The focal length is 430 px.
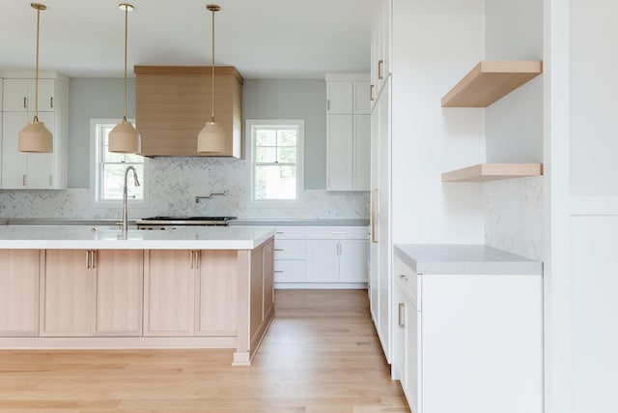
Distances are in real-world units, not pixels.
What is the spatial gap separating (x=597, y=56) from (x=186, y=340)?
296 cm

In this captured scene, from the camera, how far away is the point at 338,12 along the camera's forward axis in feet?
12.3

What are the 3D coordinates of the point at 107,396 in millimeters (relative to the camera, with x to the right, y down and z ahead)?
(-1132, 1064, 2426)

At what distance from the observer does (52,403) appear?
7.63 ft

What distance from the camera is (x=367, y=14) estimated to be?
3779mm

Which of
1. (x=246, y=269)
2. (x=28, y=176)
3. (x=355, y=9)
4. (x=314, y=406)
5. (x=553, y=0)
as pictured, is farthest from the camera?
(x=28, y=176)

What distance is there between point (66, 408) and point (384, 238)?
2.05 meters

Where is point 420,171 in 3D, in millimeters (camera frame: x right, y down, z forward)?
(671, -209, 2596)

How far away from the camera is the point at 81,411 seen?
2244mm

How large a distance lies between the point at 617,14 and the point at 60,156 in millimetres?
5892

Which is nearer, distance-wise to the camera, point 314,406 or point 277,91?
point 314,406

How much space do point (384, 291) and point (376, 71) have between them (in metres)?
1.64

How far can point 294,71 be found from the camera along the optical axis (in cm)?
539

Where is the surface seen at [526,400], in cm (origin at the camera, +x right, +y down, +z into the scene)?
(95, 85, 188)

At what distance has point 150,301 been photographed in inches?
123

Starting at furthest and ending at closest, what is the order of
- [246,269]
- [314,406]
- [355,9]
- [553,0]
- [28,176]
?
[28,176], [355,9], [246,269], [314,406], [553,0]

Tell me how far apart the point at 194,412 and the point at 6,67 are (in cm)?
516

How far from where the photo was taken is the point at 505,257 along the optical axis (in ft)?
6.71

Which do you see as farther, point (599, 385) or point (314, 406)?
point (314, 406)

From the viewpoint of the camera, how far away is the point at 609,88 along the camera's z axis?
1815 mm

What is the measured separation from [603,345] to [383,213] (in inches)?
54.7

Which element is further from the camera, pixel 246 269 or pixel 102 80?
pixel 102 80

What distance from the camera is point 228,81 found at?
204 inches
